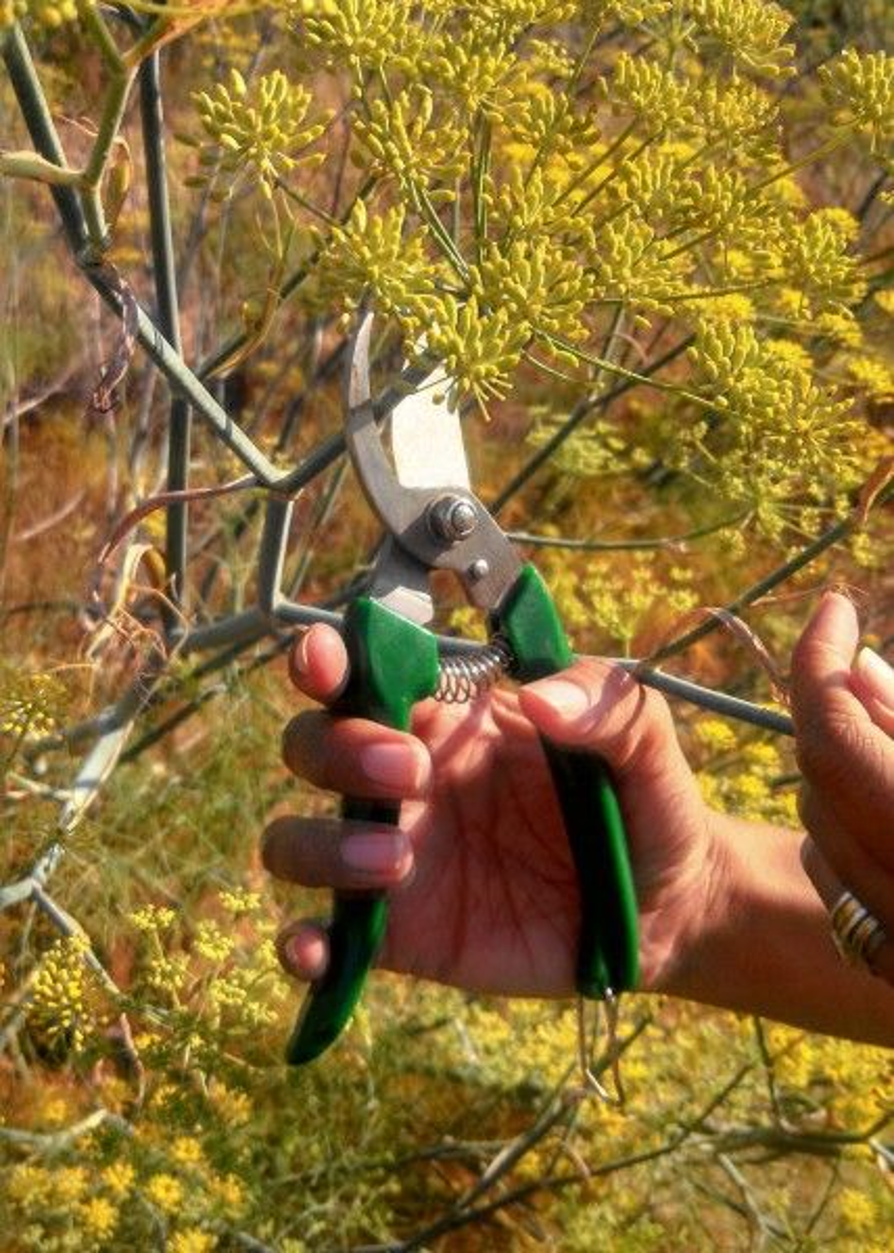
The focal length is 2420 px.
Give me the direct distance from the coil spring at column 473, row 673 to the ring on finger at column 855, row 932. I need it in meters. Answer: 0.118m
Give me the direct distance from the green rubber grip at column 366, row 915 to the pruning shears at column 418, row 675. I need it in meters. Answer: 0.067m
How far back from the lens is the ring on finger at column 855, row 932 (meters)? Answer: 0.619m
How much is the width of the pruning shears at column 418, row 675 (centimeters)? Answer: 6.0cm
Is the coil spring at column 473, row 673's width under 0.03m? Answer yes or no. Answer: yes
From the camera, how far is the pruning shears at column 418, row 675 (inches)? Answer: 23.4in
